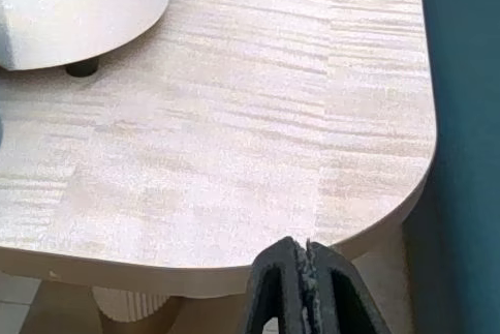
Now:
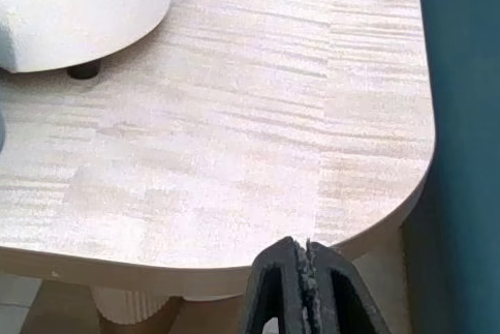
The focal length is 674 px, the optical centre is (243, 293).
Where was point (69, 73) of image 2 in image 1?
[67, 71]
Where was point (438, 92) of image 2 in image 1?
[439, 88]
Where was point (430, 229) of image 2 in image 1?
[432, 226]
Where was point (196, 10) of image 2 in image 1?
[196, 7]
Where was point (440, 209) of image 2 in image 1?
[442, 206]
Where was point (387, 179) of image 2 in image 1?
[388, 177]
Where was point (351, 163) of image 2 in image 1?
[352, 161]
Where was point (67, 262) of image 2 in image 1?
[65, 261]
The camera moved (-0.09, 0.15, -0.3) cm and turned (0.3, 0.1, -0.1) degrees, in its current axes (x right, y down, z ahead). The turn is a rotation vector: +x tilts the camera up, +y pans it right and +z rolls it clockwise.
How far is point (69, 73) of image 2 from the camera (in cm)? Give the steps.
Match in image 1: (67, 71)
Lens distortion: small
Corrected for the turn = (67, 71) rotated by (-0.3, -0.1, 0.1) degrees = (66, 74)
Disparity in x = 66 - 69 = -3 px, too small to triangulate
Depth by eye ≈ 42.2 cm
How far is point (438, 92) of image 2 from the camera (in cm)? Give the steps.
Match in image 1: (439, 88)
Lens distortion: small
Corrected for the turn = (439, 88) rotated by (-0.3, -0.1, 0.1) degrees = (438, 92)
Disparity in x = 438 - 438 = 0 px, too small to triangulate
Depth by eye ≈ 99.7 cm
